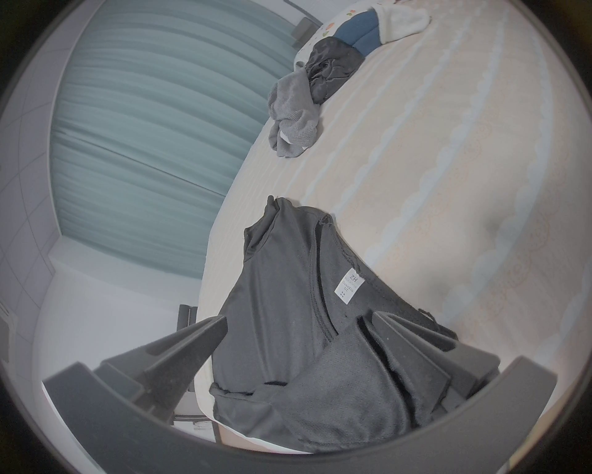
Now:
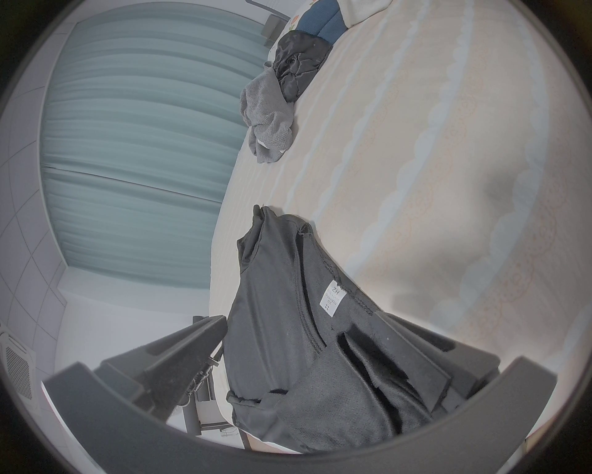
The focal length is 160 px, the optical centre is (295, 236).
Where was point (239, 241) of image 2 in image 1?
[246, 229]
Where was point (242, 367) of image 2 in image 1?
[233, 357]
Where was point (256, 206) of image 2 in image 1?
[270, 197]
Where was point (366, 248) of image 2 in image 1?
[387, 240]
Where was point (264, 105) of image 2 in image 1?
[294, 101]
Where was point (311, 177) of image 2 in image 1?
[335, 174]
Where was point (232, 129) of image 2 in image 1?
[248, 123]
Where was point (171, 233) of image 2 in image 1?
[170, 218]
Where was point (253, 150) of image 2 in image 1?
[273, 143]
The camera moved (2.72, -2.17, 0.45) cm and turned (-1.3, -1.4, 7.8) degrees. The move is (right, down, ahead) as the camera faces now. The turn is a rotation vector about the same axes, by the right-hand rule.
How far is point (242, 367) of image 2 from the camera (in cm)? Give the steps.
In image 1: (233, 357)
Lens distortion: too large to triangulate
Estimated depth ≈ 29.4 cm
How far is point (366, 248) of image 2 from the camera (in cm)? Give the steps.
In image 1: (387, 240)
Lens distortion: too large to triangulate
Estimated depth ≈ 12.7 cm
